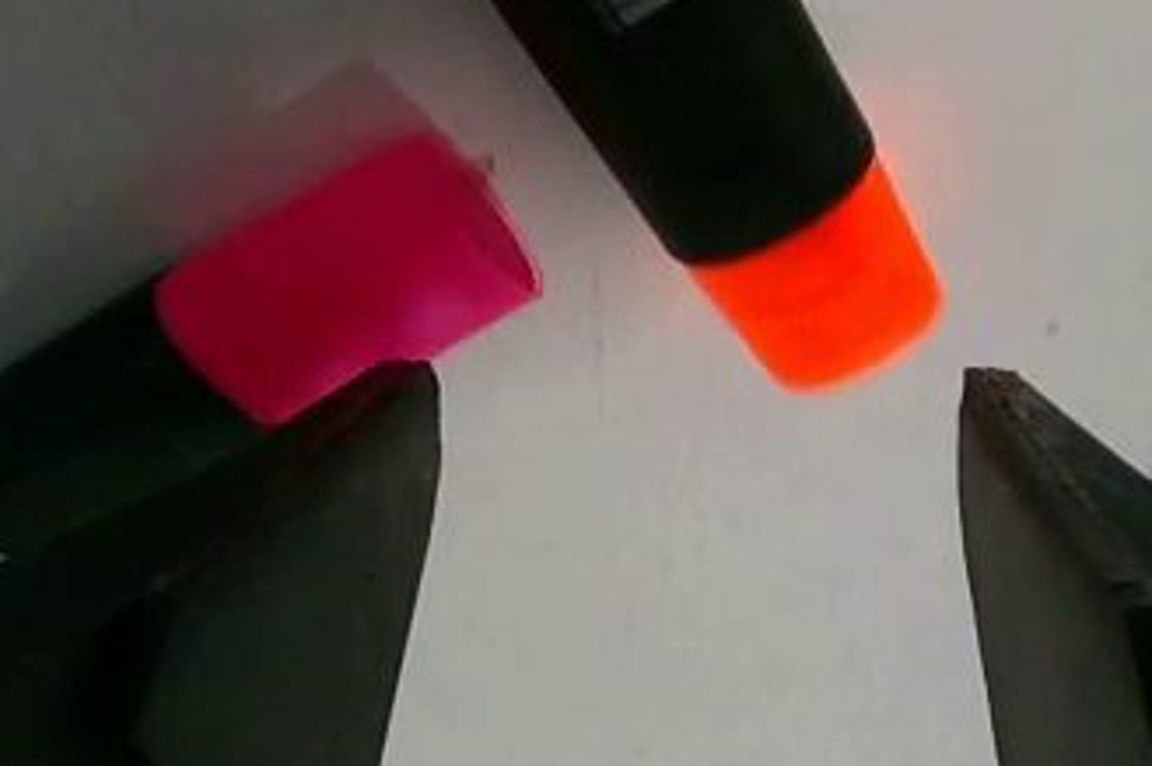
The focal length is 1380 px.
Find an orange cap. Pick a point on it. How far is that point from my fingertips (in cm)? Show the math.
Where the fingertips would meet: at (690, 395), depth ~ 14.9 cm
Orange cap: at (842, 295), depth ~ 16.9 cm
Ahead = object depth - fingertip depth = 16.9 - 14.9 = 2.0 cm
Right of the fingertips ~ 1.8 cm
Down from the fingertips ~ -1.0 cm
Total distance = sqrt(ahead**2 + right**2 + down**2) = sqrt(2.0**2 + 1.8**2 + (-1.0)**2) = 2.9 cm
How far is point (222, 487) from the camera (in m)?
0.105
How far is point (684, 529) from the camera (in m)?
0.222
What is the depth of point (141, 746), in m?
0.078
